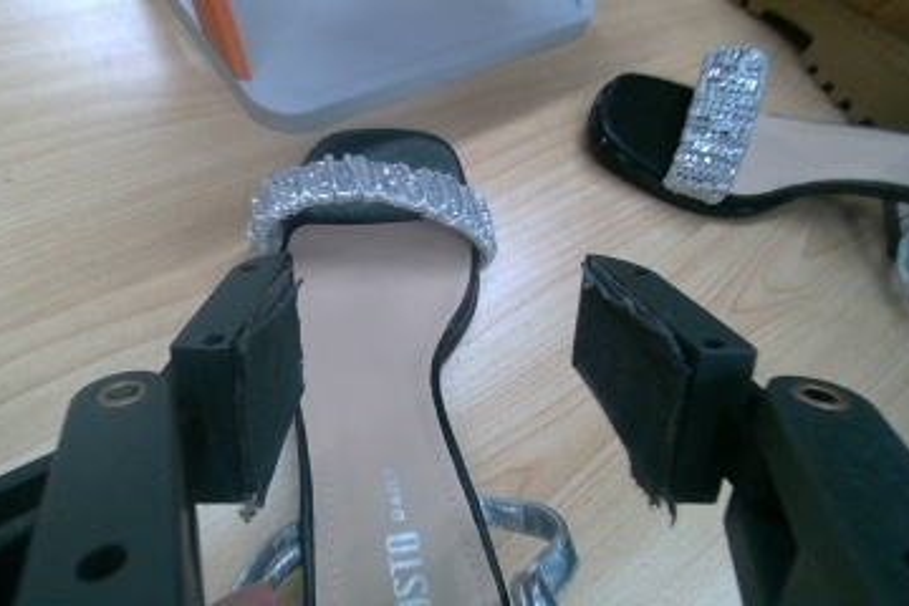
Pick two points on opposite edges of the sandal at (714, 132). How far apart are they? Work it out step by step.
Actual size ≈ 17.3 cm
Edge pixels: (589, 132), (895, 132)
Apparent size = 895 - 589 = 306 px
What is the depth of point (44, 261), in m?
0.210
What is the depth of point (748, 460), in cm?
7.0
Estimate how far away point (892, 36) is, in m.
0.338
